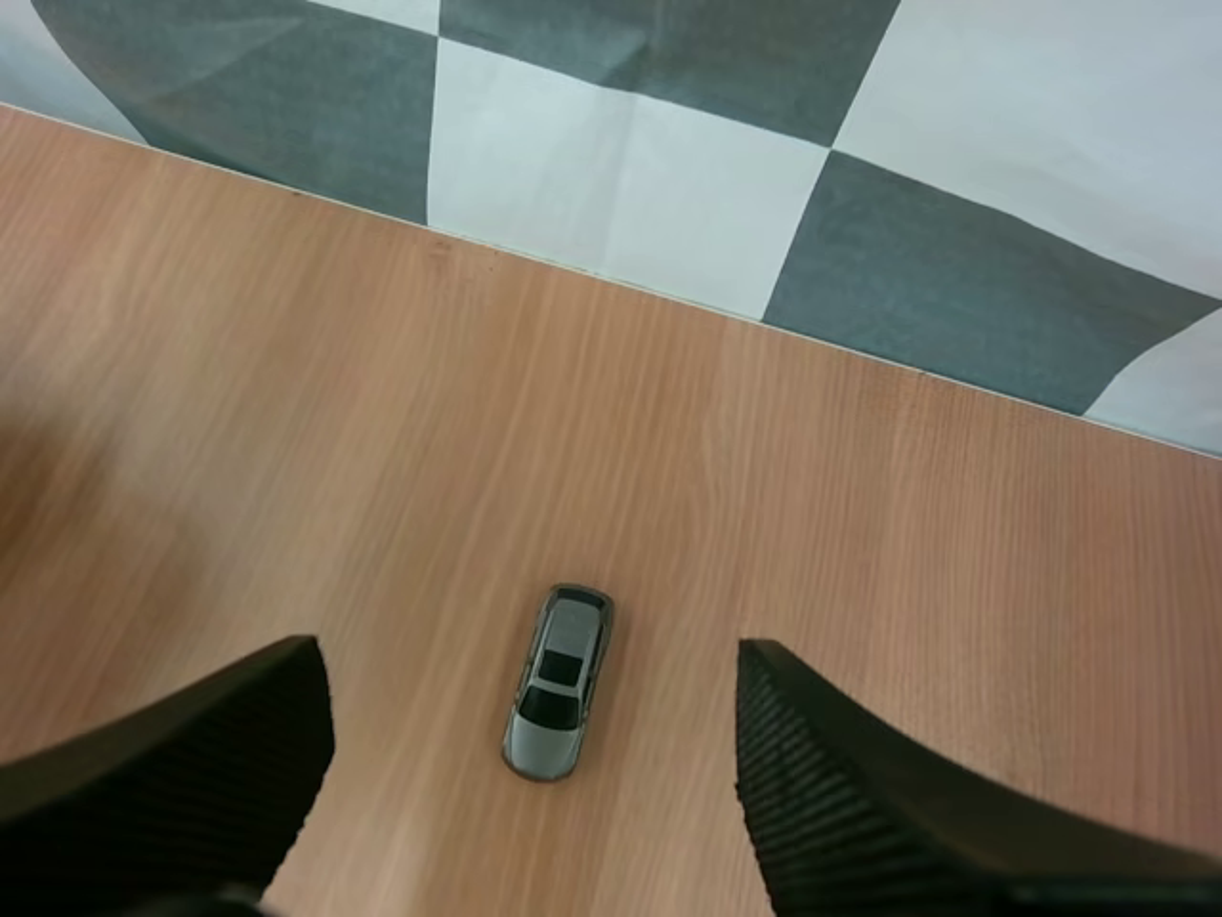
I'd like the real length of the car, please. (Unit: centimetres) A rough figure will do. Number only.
7
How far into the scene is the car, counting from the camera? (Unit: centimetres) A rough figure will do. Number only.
25
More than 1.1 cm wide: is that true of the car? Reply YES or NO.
YES.
